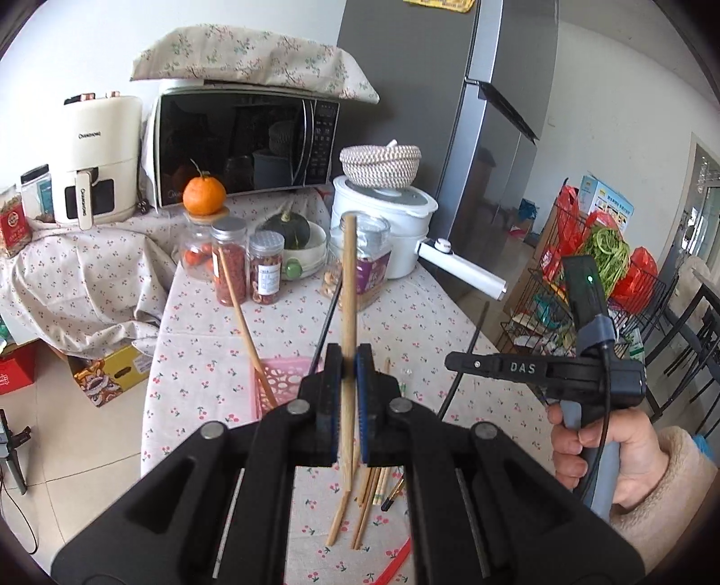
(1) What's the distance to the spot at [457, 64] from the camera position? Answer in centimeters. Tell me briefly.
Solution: Close to 50.7 centimeters.
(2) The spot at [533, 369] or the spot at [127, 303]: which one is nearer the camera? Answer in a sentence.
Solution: The spot at [533, 369] is the nearer one.
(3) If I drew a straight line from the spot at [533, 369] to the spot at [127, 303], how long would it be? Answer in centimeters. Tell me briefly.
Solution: Best guess: 73.3 centimeters.
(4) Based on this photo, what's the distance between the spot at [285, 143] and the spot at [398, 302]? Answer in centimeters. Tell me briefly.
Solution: About 45.2 centimeters, straight-line.
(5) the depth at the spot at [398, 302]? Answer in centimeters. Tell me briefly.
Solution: Depth: 56.4 centimeters.
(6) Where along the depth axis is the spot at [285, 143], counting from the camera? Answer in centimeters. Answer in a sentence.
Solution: I'd say 59.4 centimeters.
